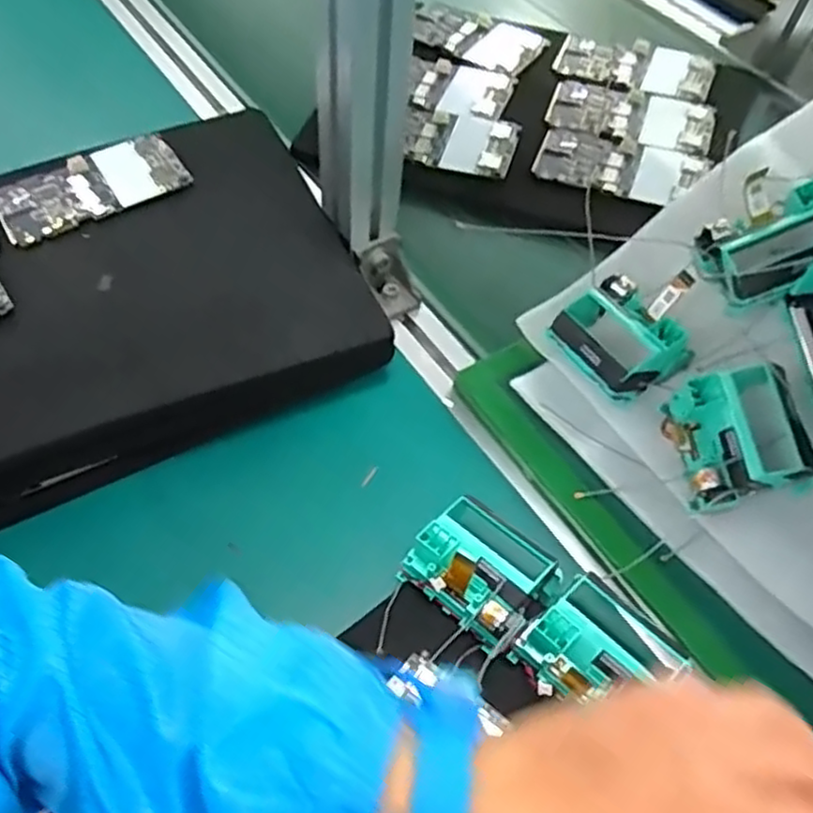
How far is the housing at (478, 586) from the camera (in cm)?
36.9
